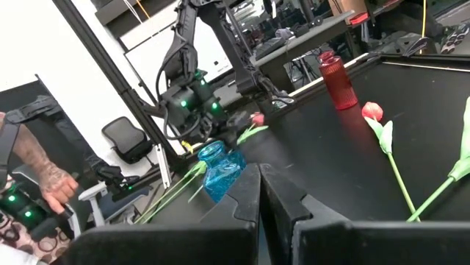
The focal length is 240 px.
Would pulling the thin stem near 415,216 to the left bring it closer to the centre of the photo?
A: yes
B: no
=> A
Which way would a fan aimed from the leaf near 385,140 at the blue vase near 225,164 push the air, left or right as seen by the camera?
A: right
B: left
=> B
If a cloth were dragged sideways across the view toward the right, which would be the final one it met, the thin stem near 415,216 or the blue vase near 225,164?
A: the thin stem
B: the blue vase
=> A
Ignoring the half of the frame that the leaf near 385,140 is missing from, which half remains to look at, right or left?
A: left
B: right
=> B
